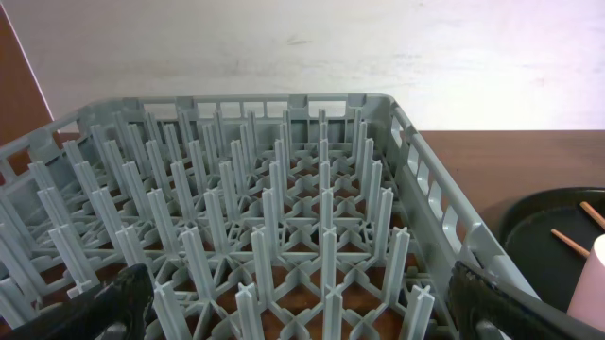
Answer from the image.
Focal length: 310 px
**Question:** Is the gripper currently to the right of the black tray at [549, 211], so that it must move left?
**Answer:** No

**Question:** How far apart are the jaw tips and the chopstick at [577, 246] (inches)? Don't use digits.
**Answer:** Fourteen inches

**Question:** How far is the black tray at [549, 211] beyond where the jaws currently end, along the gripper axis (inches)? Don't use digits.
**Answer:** Ten inches

